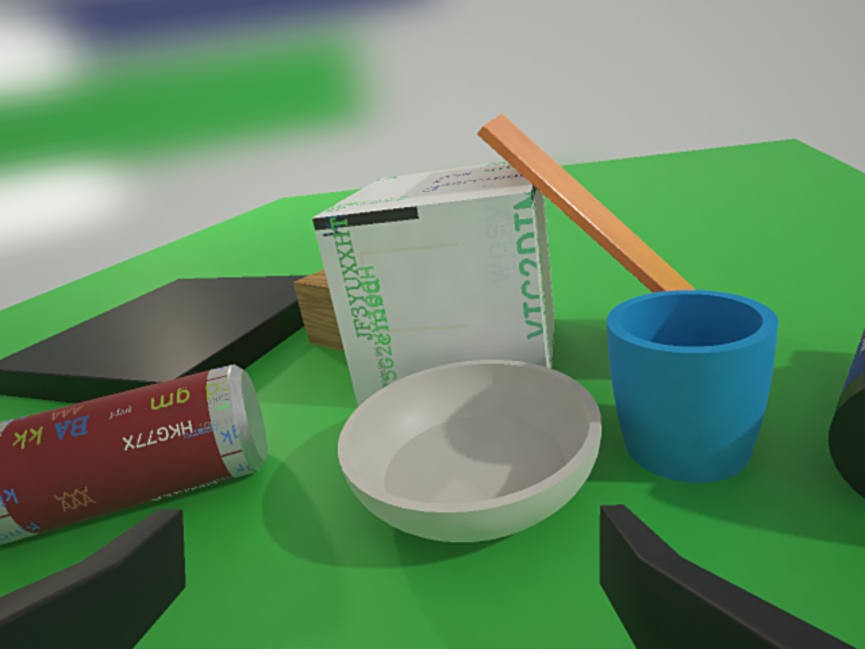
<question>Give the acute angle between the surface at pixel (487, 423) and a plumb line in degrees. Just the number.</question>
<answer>90</answer>
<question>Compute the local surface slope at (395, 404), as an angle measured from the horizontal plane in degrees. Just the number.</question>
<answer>76</answer>
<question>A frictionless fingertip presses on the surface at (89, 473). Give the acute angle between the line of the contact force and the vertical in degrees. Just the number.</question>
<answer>76</answer>
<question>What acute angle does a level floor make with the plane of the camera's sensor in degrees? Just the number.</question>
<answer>68</answer>
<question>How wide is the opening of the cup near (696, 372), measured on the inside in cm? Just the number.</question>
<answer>5.1</answer>
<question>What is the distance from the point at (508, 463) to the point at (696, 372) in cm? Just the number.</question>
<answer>8.5</answer>
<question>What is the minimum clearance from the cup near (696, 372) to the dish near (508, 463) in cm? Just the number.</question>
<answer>0.9</answer>
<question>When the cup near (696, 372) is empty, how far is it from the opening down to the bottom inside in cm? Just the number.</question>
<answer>5.2</answer>
